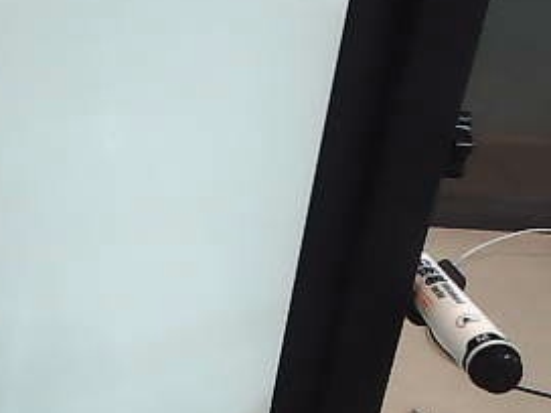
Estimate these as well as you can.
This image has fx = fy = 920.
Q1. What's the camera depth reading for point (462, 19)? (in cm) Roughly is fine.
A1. I'd say 28 centimeters.

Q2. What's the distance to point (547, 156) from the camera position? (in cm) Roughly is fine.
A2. 255 centimeters from the camera.

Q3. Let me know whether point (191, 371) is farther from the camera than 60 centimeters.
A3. nope

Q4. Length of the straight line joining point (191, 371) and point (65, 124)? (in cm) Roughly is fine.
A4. Straight line: 10 centimeters.

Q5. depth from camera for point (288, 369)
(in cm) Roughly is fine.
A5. The depth is 33 centimeters.

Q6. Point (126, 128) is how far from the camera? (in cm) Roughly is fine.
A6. Somewhere near 29 centimeters.

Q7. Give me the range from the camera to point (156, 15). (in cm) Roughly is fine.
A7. Estimated at 28 centimeters.

